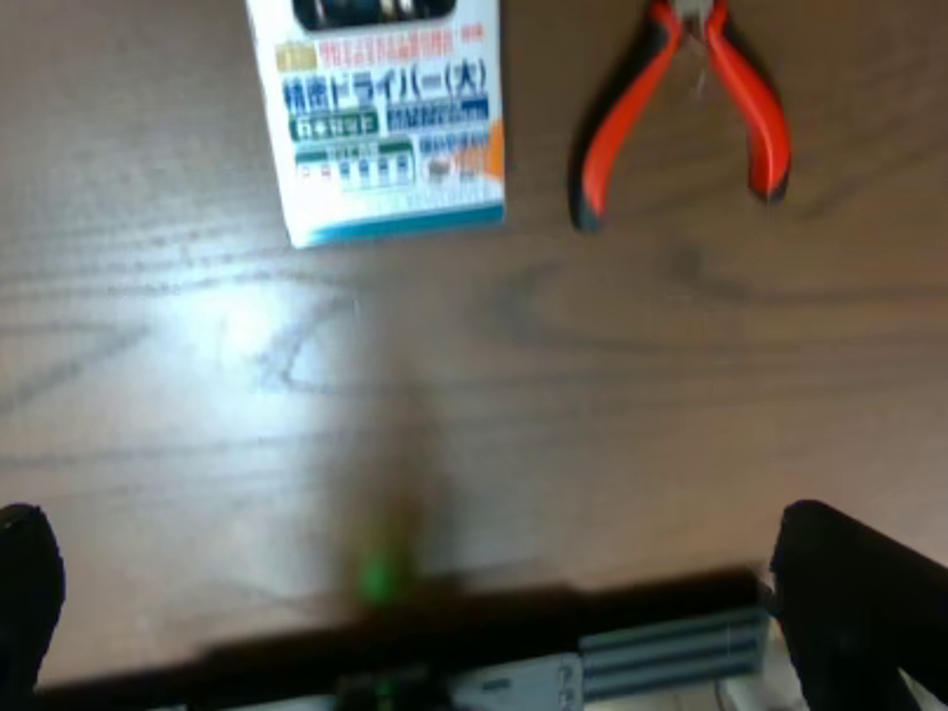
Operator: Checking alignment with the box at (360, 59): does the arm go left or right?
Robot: left
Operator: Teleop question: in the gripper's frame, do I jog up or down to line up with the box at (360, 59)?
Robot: up
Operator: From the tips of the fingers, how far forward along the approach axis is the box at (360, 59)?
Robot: roughly 16.9 centimetres
